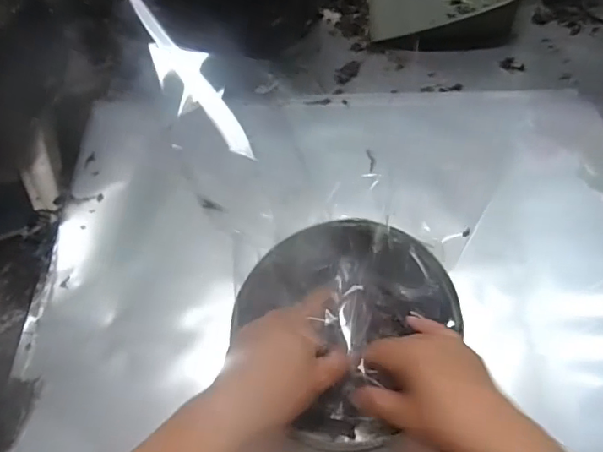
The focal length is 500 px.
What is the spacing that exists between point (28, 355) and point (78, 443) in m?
0.092

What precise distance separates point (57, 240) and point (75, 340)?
10.4 cm

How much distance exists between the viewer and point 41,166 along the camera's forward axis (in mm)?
525

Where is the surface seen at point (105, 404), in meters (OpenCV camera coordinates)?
(-0.162, 0.150, 0.437)

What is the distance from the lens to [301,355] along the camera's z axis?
35.3cm

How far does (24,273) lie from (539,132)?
56.7 cm

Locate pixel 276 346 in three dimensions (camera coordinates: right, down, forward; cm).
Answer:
(-1.6, 8.6, 35.5)

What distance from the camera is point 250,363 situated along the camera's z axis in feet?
1.146

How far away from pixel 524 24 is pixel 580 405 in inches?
20.39

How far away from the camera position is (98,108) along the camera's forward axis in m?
0.586

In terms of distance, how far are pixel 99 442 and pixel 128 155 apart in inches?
11.09

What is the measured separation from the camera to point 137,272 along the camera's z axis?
19.27 inches

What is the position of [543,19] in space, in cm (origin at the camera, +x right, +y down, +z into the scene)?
(34.4, -29.3, 67.7)

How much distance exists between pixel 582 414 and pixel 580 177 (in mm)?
253

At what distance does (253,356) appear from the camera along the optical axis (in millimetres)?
353

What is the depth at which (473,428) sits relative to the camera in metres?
0.307

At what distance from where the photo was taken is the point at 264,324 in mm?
364

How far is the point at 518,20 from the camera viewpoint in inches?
27.01
